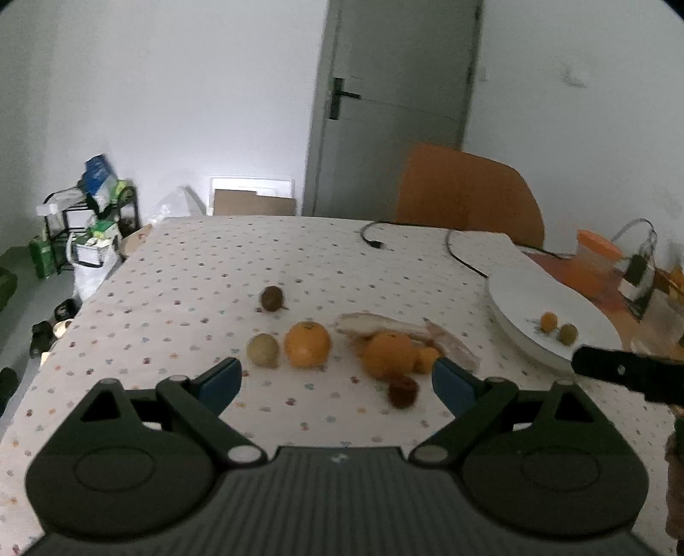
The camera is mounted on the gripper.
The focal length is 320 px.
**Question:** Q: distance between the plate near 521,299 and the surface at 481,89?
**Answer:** 1.567 metres

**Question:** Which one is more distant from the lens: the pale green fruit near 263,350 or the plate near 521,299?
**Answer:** the plate

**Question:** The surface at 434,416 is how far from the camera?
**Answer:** 0.222 metres

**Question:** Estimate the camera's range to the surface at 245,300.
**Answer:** 0.323 metres

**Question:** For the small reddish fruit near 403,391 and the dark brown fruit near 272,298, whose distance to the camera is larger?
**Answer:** the dark brown fruit

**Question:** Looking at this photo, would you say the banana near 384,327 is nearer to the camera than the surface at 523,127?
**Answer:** yes

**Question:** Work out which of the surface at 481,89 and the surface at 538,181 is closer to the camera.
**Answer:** the surface at 538,181

